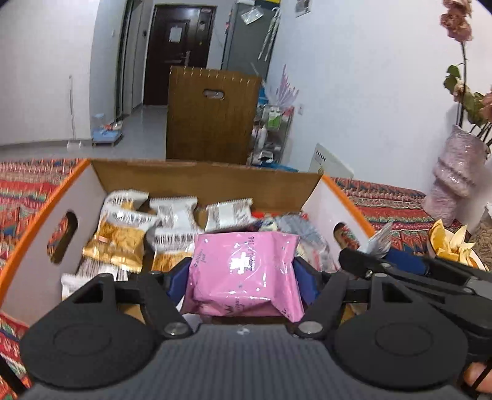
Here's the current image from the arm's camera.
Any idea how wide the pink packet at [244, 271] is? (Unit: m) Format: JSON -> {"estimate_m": 0.063}
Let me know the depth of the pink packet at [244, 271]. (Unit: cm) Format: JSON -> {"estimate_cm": 13.0}
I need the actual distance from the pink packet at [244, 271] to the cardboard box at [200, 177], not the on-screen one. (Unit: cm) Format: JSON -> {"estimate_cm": 18.4}
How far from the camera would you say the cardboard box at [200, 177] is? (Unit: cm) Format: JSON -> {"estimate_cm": 28.9}
